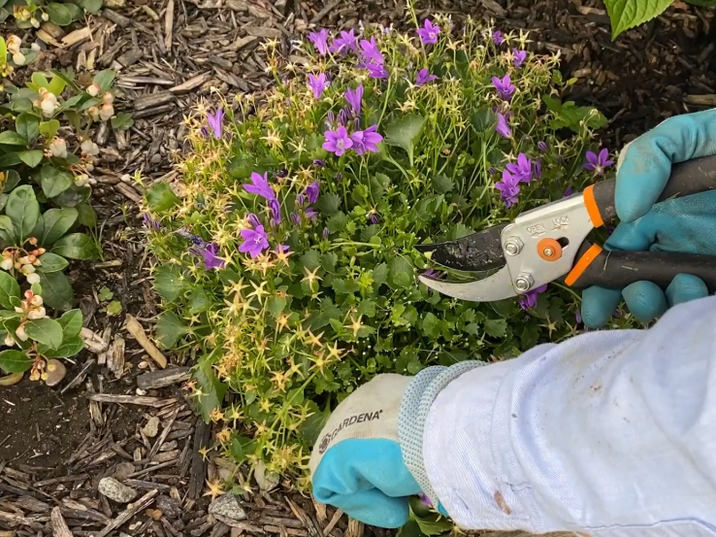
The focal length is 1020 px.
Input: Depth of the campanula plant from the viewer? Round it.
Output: Depth: 68 cm.
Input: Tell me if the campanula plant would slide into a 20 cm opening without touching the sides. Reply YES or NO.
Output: NO
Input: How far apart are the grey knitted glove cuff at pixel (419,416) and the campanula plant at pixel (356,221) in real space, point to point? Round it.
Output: About 16 cm, straight-line.
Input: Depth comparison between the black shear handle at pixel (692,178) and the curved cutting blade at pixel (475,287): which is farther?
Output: The more distant is the curved cutting blade.
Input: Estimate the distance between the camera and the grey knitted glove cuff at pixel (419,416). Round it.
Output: 57 cm or so.
